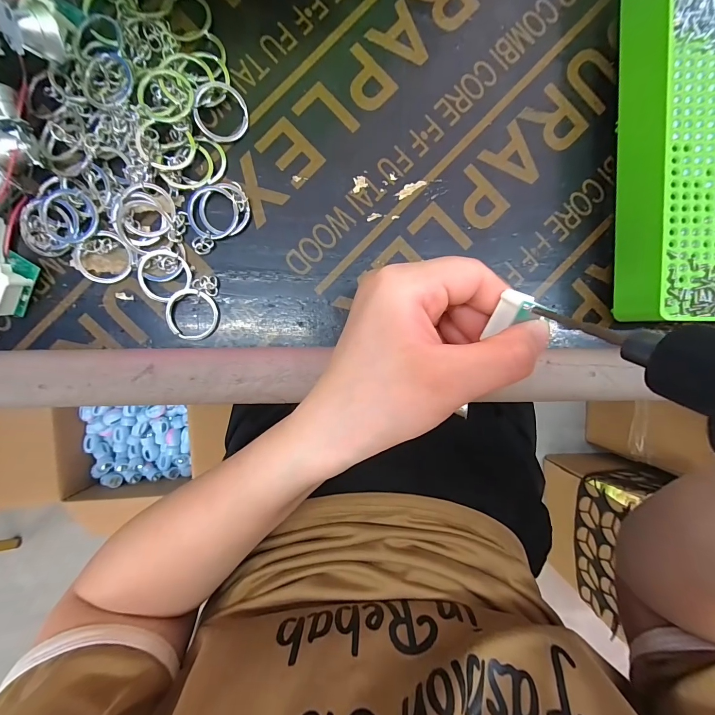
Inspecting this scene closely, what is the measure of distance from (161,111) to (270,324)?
0.133m

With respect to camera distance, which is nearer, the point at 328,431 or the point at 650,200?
the point at 328,431

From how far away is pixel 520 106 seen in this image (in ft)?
0.656

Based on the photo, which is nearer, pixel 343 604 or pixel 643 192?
pixel 643 192

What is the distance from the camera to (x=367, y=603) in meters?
0.211

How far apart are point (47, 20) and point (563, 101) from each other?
0.280 m

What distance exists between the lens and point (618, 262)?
193mm

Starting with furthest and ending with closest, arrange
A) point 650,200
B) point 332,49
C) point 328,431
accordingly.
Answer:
point 332,49, point 650,200, point 328,431

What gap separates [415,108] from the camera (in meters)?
0.198

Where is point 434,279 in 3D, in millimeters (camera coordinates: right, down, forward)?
(32, -32, 134)

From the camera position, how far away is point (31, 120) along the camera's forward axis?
182mm

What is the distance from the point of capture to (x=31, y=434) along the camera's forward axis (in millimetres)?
781

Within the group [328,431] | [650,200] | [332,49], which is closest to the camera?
[328,431]

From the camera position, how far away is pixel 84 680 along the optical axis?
165 mm

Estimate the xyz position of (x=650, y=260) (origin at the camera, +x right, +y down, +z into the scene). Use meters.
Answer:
(0.155, -0.051, 0.173)

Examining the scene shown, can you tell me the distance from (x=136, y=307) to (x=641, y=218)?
0.290 meters

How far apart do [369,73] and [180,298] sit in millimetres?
177

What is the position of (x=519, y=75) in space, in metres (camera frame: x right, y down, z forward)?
(0.100, -0.173, 0.199)

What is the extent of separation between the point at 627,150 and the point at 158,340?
29.5 centimetres

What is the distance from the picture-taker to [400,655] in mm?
180

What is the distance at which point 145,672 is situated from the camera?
7.01 inches

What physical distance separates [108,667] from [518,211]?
34.8 cm
